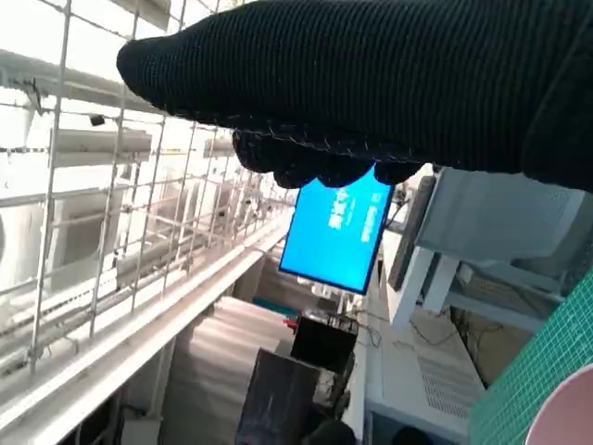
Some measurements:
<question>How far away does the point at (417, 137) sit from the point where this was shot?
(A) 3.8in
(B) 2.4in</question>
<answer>B</answer>
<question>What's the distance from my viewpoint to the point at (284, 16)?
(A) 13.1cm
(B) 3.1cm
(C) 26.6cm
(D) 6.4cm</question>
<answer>D</answer>
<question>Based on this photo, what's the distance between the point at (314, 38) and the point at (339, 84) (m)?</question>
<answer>0.009m.</answer>
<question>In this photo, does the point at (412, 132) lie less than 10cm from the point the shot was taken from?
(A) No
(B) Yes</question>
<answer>B</answer>
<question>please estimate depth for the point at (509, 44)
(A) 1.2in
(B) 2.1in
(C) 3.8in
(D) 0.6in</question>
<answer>B</answer>
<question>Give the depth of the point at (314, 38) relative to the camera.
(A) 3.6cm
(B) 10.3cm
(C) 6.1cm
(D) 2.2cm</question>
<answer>C</answer>
